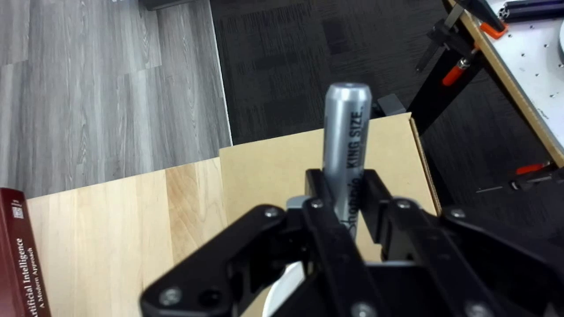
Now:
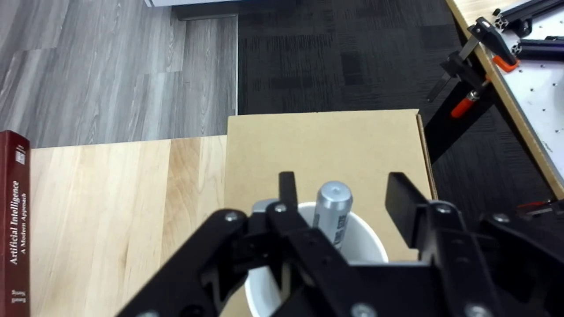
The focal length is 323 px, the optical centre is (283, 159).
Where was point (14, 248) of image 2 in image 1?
[33, 306]
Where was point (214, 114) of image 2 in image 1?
[202, 106]
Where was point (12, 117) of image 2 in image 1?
[1, 139]
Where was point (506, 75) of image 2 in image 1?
[495, 43]
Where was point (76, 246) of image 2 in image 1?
[93, 291]
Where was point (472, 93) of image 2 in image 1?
[462, 61]
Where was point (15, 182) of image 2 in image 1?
[18, 239]
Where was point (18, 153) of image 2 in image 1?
[15, 208]
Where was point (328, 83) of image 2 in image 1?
[313, 55]
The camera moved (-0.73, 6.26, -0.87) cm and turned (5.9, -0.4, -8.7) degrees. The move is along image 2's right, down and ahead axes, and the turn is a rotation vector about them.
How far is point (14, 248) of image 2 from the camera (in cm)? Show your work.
In image 1: (33, 306)
Lens distortion: small
With the camera's turn undone = (33, 306) rotated by (-5.9, 0.4, 8.7) degrees = (2, 305)
Parallax in y = 305 − 248 = 57 px
Pixels from centre = 305 − 159 = 146 px
Depth = (focal length × move down − pixels from centre × move ahead) ÷ parallax = (323 × 6.26 − 146 × (-0.87)) ÷ 57 = (2021.98 − (-127.02)) ÷ 57 = 2149 ÷ 57 = 37.7 cm
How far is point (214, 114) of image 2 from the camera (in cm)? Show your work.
In image 1: (202, 106)
Lens distortion: small
With the camera's turn undone = (202, 106) rotated by (-5.9, 0.4, 8.7) degrees = (212, 128)
Parallax in y = 128 − 114 = 14 px
Pixels from centre = 128 − 159 = -31 px
Depth = (focal length × move down − pixels from centre × move ahead) ÷ parallax = (323 × 6.26 − (-31) × (-0.87)) ÷ 14 = (2021.98 − 26.97) ÷ 14 = 1995.01 ÷ 14 = 142.5 cm
